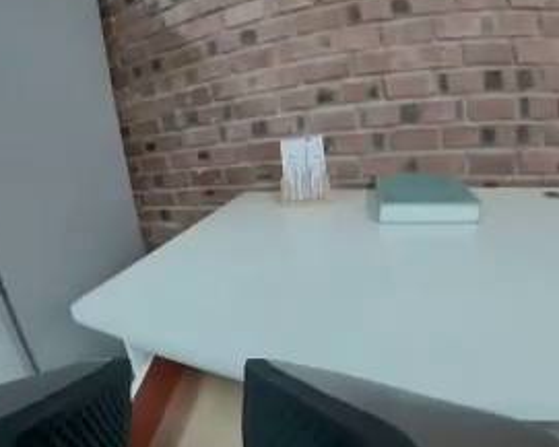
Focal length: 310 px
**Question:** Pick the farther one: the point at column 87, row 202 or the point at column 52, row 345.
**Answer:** point at column 87, row 202

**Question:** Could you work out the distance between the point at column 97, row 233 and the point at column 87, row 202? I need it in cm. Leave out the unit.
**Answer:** 9

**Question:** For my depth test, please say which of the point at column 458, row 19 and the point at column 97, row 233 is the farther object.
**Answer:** point at column 97, row 233

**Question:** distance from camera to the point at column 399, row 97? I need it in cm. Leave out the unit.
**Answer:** 68

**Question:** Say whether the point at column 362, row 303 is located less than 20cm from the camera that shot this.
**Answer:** no

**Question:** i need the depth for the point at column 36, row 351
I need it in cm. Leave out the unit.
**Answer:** 55

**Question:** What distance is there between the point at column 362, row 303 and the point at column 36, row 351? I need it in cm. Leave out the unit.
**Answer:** 70

